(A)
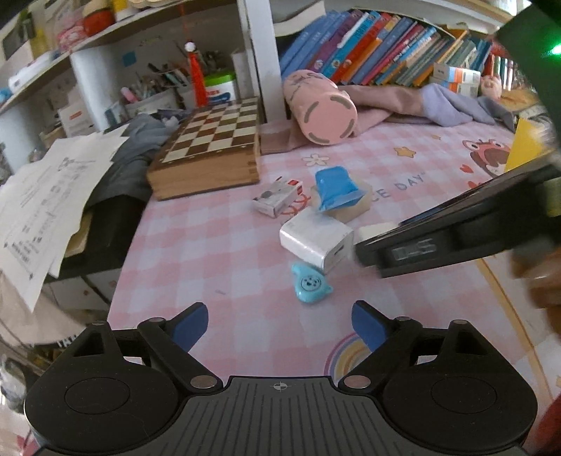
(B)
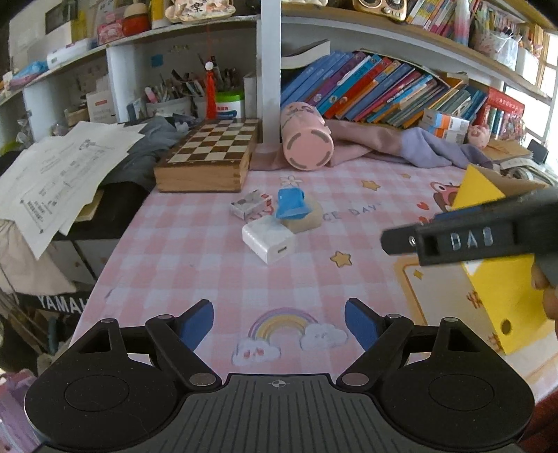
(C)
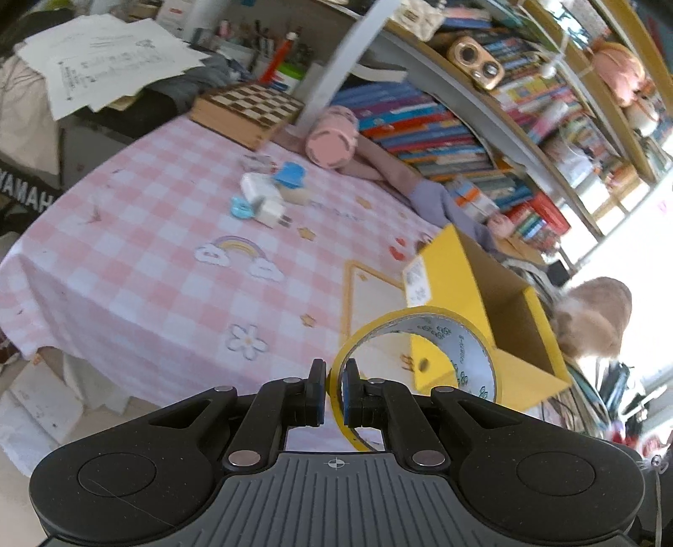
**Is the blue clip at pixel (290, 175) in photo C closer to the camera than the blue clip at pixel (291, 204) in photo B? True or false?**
False.

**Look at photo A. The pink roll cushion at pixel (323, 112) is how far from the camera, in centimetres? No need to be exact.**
33 cm.

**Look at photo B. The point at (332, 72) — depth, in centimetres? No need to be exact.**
53 cm.

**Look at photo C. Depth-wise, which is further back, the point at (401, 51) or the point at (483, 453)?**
The point at (401, 51).

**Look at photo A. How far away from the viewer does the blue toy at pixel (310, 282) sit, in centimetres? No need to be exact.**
21 cm.

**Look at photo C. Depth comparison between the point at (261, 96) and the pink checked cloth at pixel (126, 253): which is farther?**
The point at (261, 96).

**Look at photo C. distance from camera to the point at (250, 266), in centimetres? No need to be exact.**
34 cm.

